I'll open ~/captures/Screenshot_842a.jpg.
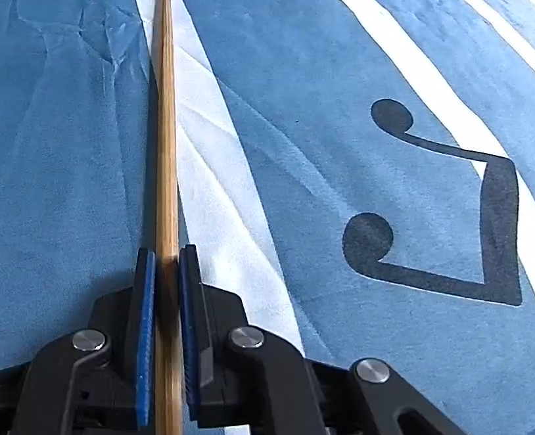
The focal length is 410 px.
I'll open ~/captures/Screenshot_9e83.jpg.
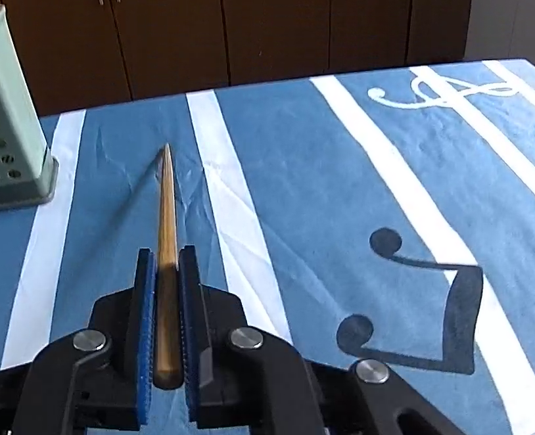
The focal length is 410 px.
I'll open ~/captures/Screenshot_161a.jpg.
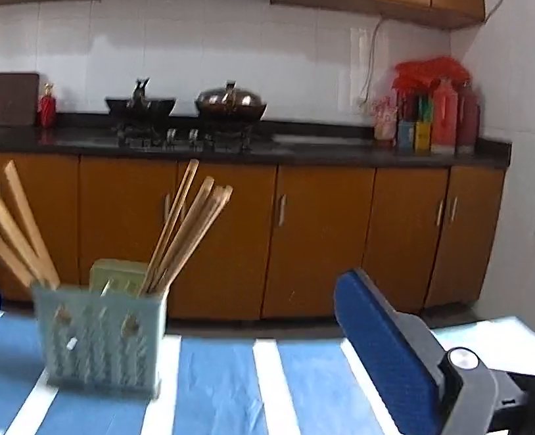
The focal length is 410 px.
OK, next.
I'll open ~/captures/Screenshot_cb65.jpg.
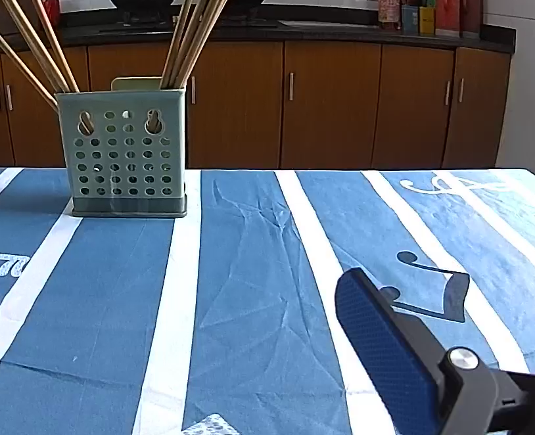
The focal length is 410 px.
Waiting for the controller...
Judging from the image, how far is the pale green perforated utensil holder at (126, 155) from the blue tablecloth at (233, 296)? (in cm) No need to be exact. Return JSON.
{"value_cm": 18}

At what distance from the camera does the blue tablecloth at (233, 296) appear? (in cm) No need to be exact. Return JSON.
{"value_cm": 33}

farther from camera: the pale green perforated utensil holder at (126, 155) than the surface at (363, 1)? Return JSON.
{"value": false}

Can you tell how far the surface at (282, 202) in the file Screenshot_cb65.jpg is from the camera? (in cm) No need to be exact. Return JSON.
{"value_cm": 49}

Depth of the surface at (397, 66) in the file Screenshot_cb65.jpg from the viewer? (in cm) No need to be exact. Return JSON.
{"value_cm": 155}

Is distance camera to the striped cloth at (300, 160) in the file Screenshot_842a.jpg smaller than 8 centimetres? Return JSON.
{"value": false}

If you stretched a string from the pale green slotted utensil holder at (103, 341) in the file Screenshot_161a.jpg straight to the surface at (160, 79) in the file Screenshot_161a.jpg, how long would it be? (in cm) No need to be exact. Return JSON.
{"value_cm": 176}

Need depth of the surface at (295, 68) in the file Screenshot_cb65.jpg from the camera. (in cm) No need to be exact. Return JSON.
{"value_cm": 149}

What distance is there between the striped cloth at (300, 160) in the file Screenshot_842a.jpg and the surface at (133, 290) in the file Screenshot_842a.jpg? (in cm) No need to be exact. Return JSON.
{"value_cm": 9}

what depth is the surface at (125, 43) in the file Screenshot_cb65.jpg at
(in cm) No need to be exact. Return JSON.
{"value_cm": 134}

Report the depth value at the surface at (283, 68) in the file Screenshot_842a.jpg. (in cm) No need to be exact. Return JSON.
{"value_cm": 19}

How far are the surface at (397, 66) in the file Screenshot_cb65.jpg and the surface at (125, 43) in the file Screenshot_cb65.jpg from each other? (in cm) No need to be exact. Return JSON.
{"value_cm": 110}

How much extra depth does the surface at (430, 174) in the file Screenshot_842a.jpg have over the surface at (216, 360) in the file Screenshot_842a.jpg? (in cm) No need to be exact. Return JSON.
{"value_cm": 9}

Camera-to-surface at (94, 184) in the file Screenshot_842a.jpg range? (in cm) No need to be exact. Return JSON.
{"value_cm": 14}

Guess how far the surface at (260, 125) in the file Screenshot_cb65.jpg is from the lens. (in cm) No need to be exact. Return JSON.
{"value_cm": 158}

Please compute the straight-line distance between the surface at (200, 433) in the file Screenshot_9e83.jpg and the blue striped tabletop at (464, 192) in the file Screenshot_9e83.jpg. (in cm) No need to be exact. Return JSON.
{"value_cm": 25}

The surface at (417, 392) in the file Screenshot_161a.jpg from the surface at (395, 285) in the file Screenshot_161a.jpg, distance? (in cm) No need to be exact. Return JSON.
{"value_cm": 181}

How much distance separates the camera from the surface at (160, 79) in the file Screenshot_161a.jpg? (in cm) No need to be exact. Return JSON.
{"value_cm": 189}

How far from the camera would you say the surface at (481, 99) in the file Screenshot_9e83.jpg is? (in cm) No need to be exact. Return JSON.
{"value_cm": 39}

